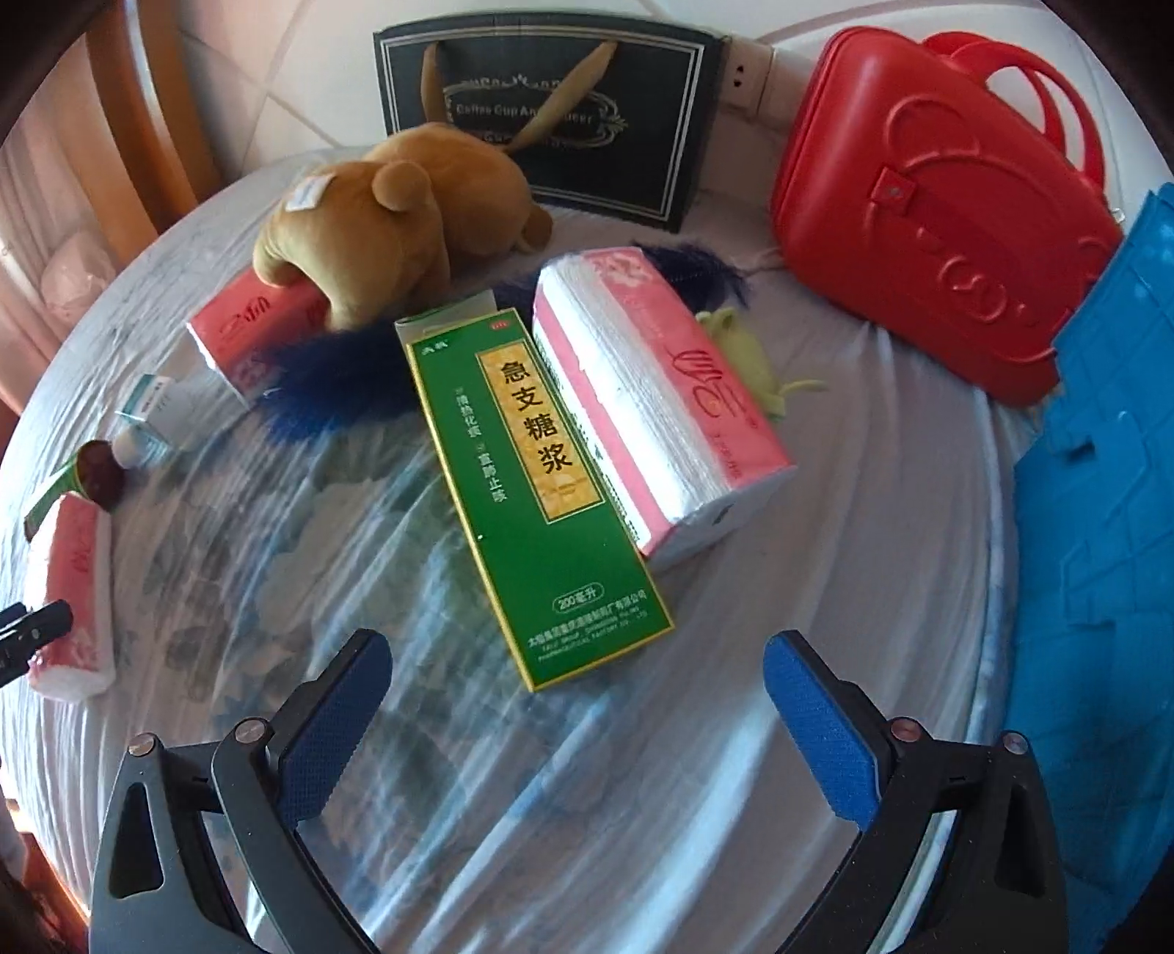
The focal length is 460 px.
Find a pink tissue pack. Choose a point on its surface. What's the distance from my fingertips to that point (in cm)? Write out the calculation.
Where the fingertips would meet: at (583, 625), depth ≈ 12.9 cm
Pink tissue pack: at (690, 459), depth ≈ 12.7 cm
Forward = object depth - fingertip depth = 12.7 - 12.9 = -0.2 cm
Right of the fingertips ≈ 3.0 cm
Down from the fingertips ≈ -4.8 cm
Distance = √(forward² + right² + down²) = √((-0.2)² + 3.0² + (-4.8)²) = 5.7 cm
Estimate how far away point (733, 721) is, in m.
0.17
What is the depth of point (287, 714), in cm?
6.8
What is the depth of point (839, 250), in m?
0.23
